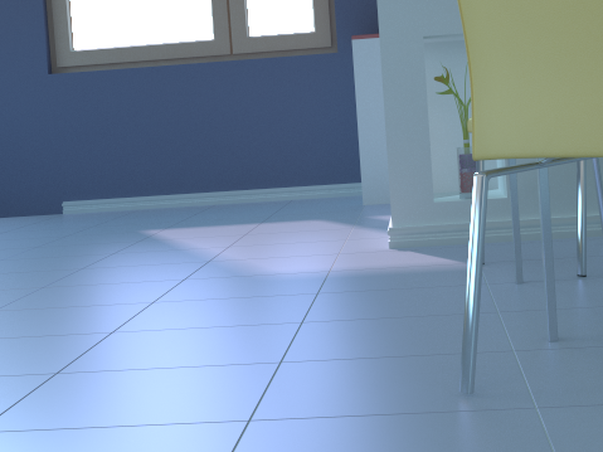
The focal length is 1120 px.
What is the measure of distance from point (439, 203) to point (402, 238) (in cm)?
15

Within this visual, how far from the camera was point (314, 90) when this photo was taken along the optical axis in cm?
551

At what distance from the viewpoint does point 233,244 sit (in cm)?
373

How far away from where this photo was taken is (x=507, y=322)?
2088 millimetres

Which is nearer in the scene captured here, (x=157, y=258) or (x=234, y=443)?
(x=234, y=443)

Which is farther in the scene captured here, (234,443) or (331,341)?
(331,341)

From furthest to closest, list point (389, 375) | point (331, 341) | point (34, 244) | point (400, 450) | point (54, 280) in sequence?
point (34, 244), point (54, 280), point (331, 341), point (389, 375), point (400, 450)

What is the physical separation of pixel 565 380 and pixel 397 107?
69.4 inches

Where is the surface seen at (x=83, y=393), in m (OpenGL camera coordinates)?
(-0.34, -0.26, -1.78)

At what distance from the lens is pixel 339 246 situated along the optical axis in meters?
3.48

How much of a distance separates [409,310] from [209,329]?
41 centimetres

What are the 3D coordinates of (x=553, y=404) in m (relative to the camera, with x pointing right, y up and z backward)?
(0.34, -0.24, -1.51)

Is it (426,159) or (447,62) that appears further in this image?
(447,62)

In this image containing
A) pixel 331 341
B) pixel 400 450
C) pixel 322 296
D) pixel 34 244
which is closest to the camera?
pixel 400 450

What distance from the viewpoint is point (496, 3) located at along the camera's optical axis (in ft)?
4.83

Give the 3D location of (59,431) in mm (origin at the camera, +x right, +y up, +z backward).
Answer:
(-334, -283, -1564)

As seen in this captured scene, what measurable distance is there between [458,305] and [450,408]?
791 millimetres

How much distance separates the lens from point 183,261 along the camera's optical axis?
11.1 feet

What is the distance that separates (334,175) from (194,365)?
367cm

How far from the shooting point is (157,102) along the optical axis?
5.60m

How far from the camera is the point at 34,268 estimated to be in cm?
346

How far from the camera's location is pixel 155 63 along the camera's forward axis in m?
5.64

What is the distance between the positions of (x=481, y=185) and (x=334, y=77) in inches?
157
